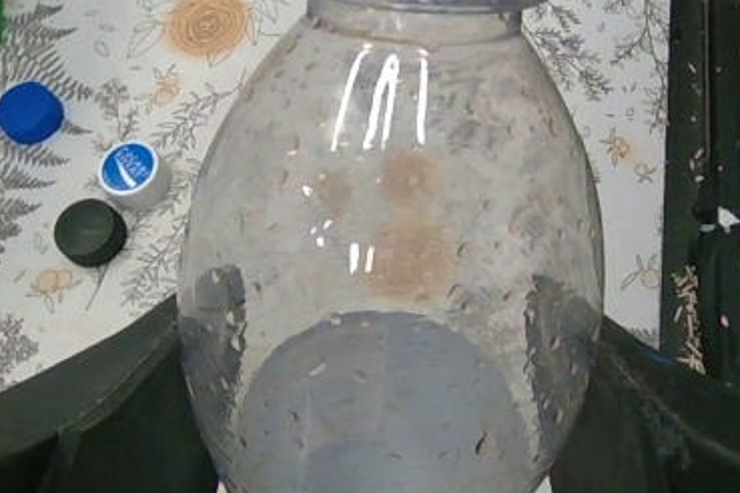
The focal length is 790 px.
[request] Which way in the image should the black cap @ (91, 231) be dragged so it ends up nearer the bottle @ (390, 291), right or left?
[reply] right
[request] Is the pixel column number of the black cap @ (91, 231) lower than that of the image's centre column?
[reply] yes
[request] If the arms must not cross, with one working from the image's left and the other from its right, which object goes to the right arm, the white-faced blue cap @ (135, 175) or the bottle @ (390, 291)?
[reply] the bottle
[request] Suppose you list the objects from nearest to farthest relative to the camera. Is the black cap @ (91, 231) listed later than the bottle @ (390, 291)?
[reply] yes
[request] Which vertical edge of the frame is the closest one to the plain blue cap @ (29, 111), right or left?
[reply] left
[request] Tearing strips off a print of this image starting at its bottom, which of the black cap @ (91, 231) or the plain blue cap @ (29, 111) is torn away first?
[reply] the black cap
